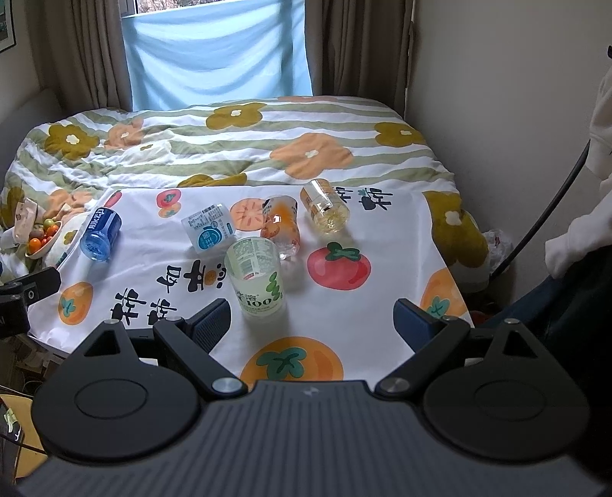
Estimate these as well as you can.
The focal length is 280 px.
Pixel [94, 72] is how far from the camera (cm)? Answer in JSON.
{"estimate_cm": 108}

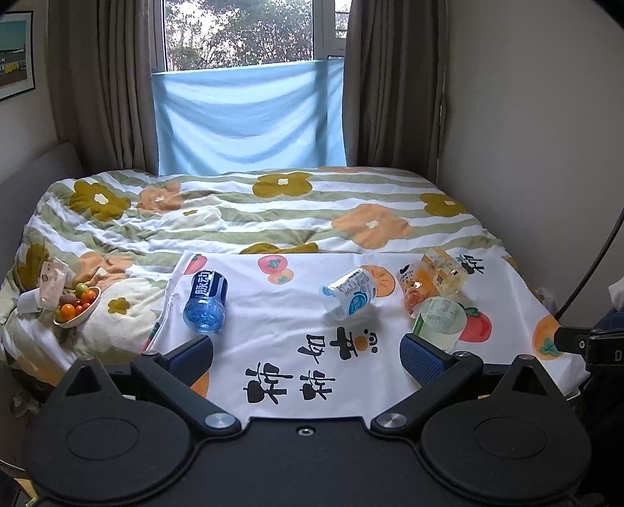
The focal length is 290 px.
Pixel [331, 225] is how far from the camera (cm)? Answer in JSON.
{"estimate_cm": 102}

